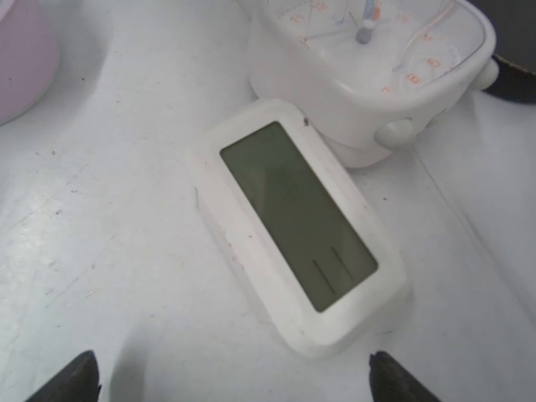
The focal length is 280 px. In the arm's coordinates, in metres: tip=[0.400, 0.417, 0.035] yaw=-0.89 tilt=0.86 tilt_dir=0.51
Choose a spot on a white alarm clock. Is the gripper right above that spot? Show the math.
White alarm clock: at (372, 46)
Going straight down, the gripper lands at: (228, 361)
Gap right in the picture ≈ 0.057 m
Gap up in the picture ≈ 0.123 m
Picture right, in the arm's axes = (cos(yaw), sin(yaw)) = (cos(-0.89), sin(-0.89)) = (0.629, -0.777)
Picture up, in the arm's axes = (-sin(yaw), cos(yaw)) = (0.777, 0.629)
Move = gap right * picture right + gap up * picture up = 0.057 * (0.629, -0.777) + 0.123 * (0.777, 0.629) = (0.131, 0.033) m
New position = tip + move = (0.400, 0.417) + (0.131, 0.033) = (0.531, 0.450) m
Distance to move = sqrt(0.131^2 + 0.033^2) = 0.135 m
Lined up (within 0.02 m)? 0.135 >= 0.02, so no
